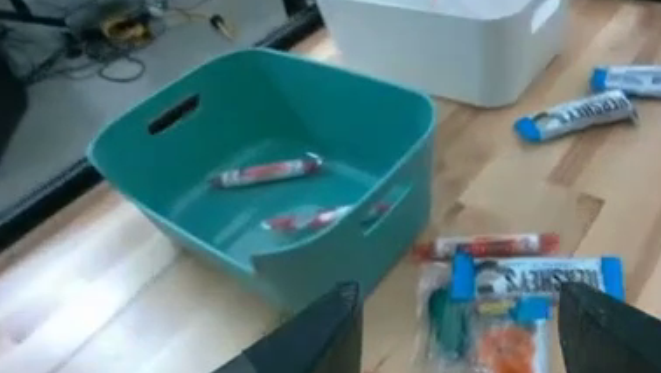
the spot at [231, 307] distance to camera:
14.0 inches
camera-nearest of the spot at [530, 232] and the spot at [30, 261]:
the spot at [530, 232]
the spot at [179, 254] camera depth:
15.8 inches
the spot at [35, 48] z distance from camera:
117.2 inches
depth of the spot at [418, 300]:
12.6 inches
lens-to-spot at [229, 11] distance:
115.3 inches
